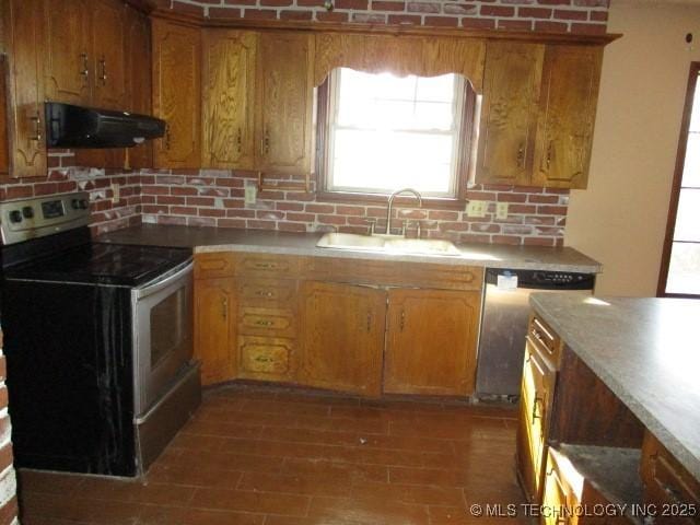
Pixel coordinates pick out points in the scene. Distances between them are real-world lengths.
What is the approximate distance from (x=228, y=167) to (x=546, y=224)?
6.78 feet

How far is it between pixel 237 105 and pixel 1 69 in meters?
1.50

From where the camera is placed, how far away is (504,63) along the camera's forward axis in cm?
323

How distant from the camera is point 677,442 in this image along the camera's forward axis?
1.16 metres

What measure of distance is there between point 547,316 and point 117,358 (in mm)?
1746

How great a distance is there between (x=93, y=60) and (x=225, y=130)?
93cm

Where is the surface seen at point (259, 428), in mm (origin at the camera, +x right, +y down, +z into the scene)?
(-470, 863, 2887)

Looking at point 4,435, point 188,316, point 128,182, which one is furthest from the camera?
point 128,182

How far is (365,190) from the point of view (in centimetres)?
367

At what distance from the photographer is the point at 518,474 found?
2406mm

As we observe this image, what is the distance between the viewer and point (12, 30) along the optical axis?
204 centimetres

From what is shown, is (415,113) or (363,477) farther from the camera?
(415,113)

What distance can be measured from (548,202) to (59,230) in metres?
2.84

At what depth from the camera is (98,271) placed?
2359mm

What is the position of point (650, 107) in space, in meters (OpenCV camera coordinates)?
(1.96, -1.01, 3.63)

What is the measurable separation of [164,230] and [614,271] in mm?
3025

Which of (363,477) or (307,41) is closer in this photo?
(363,477)

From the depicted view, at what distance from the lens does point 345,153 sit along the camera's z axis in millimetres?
3658

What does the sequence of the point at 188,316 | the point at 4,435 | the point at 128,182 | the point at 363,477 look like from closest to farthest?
the point at 4,435, the point at 363,477, the point at 188,316, the point at 128,182

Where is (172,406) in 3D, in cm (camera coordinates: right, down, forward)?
(-87, 70, 271)

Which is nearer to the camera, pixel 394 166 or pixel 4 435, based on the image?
pixel 4 435

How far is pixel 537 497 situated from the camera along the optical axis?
6.74ft

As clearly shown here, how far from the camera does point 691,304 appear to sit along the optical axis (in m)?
2.26
